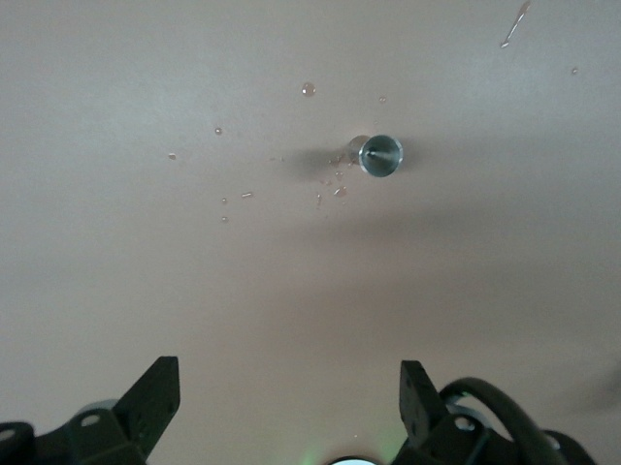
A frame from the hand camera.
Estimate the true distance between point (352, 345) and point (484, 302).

Roughly 9.0 inches

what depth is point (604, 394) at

Roughly 26.7 inches

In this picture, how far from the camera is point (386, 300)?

Roughly 23.7 inches

